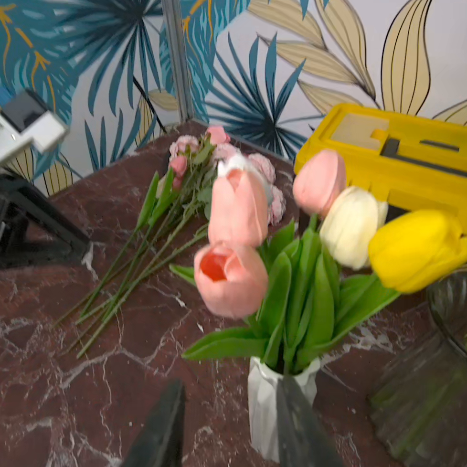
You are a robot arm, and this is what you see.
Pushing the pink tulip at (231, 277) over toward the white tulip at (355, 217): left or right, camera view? Right.
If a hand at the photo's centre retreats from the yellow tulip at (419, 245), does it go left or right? Left.
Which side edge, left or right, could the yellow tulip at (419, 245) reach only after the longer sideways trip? Left.
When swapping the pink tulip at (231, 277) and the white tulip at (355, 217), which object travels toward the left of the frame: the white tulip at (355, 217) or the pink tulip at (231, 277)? The white tulip.
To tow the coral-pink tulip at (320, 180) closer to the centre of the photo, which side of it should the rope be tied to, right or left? Left.
